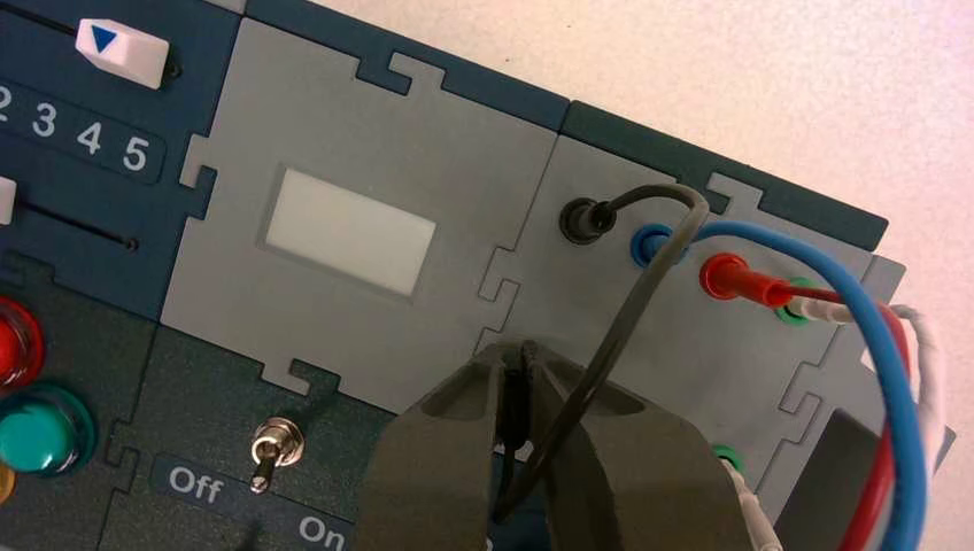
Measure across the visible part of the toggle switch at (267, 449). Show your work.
True size ~ 1.3 cm
Edges: (254, 435), (283, 466)
Size in the image = sqrt((283 - 254)**2 + (466 - 435)**2) = 42 px
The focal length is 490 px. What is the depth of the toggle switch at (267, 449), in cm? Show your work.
Depth = focal length * true size / size in the image = 490 * 1.3 / 42 = 15.2 cm
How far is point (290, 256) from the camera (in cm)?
14.8
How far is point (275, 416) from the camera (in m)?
0.154
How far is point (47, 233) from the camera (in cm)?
15.0
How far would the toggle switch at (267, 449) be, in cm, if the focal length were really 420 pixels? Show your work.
Depth = focal length * true size / size in the image = 420 * 1.3 / 42 = 13.0 cm
